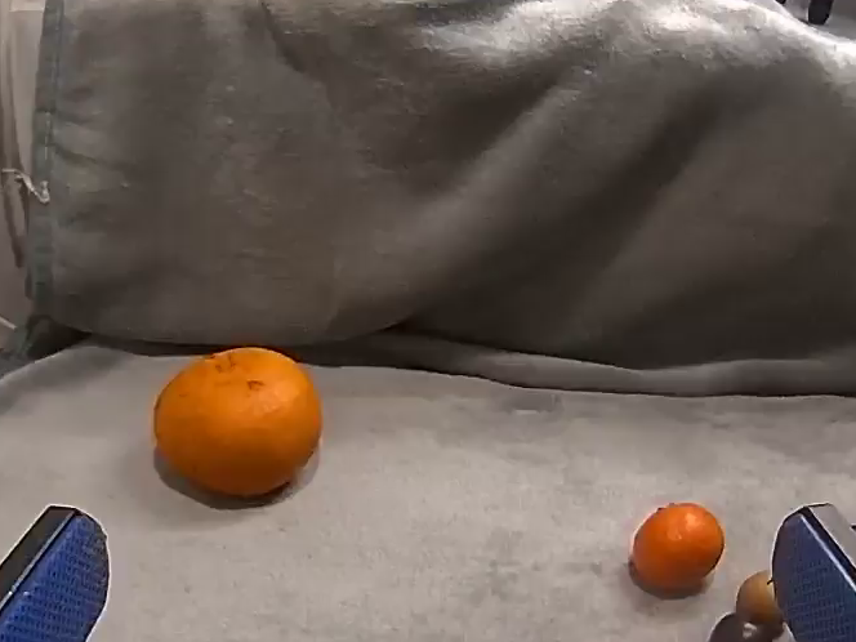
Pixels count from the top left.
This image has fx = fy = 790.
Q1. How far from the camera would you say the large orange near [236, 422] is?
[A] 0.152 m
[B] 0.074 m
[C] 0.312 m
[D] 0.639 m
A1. C

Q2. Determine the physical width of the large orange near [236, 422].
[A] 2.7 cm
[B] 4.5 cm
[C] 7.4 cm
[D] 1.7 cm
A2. C

